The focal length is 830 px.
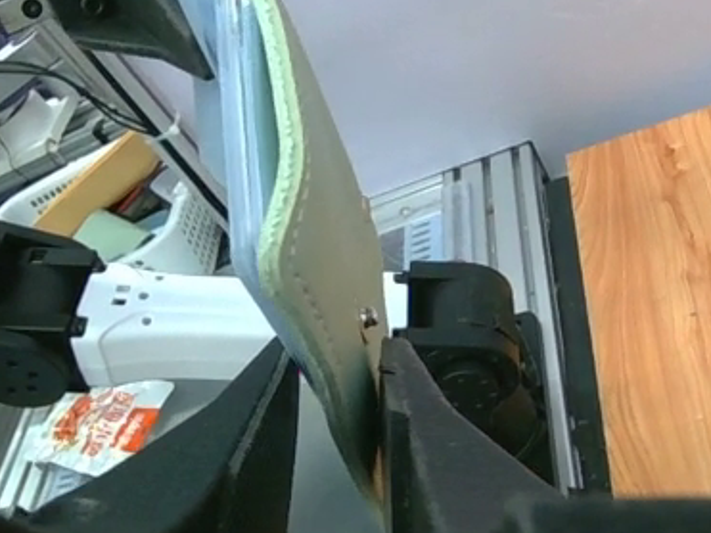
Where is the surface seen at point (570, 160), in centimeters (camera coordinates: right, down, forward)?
(19.2, -9.5, 73.1)

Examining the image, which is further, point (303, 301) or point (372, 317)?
point (372, 317)

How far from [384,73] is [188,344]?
1.164 feet

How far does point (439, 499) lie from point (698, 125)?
2.221ft

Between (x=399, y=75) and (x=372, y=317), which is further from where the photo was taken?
(x=399, y=75)

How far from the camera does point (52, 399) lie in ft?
1.612

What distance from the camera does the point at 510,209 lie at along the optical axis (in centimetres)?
72.5

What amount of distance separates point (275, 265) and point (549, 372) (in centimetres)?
50.9

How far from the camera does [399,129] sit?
0.773m

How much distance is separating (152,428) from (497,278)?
1.310 feet

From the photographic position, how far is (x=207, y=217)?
83.3 centimetres

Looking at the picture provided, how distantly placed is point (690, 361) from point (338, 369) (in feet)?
1.546

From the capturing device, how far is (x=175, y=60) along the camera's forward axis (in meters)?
0.207

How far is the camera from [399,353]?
5.31 inches

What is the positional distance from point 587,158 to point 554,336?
0.623 ft

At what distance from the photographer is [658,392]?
0.540 metres

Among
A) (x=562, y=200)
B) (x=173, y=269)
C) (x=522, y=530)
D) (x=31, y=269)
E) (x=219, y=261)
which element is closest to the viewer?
(x=522, y=530)

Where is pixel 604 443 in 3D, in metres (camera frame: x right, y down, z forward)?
(0.164, 0.116, 0.540)

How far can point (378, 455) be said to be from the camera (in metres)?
0.142

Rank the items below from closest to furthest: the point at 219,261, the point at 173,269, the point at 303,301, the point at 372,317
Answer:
the point at 303,301
the point at 372,317
the point at 173,269
the point at 219,261

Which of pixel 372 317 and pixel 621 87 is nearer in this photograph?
pixel 372 317

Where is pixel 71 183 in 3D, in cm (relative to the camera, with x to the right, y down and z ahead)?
(-31.4, -9.3, 91.9)

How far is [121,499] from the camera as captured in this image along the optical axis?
7.8 centimetres
